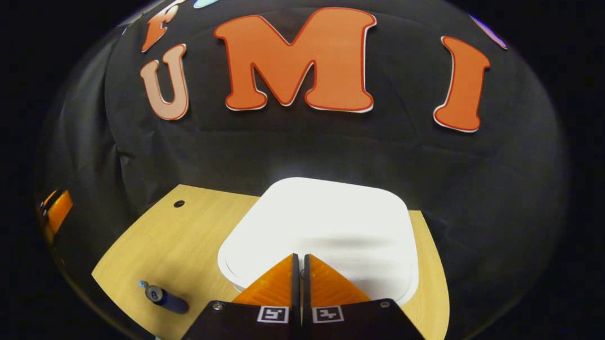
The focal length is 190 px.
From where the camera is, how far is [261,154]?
50.6cm

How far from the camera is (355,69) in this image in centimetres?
29.5

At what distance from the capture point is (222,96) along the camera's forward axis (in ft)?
1.322

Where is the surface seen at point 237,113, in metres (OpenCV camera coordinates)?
(-0.169, -0.170, 0.430)

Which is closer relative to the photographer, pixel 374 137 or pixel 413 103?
pixel 413 103

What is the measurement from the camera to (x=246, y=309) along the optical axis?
5.7cm

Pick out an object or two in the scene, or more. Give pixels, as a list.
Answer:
- bin lid (325, 221)

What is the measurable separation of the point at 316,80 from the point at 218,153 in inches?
15.54

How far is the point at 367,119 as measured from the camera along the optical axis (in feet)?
1.178

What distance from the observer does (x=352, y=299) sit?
2.84 inches

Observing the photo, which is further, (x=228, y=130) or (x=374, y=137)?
(x=228, y=130)

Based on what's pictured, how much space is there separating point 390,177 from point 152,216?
2.803 feet

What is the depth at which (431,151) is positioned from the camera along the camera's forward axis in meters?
0.352

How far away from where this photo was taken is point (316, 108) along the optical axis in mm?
371

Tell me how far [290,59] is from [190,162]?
547 millimetres

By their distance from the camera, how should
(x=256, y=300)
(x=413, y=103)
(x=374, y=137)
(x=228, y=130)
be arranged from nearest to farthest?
(x=256, y=300) → (x=413, y=103) → (x=374, y=137) → (x=228, y=130)

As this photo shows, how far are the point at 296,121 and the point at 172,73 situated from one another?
0.441 metres

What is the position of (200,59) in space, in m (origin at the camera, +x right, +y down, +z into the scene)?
(-0.268, -0.343, 0.334)
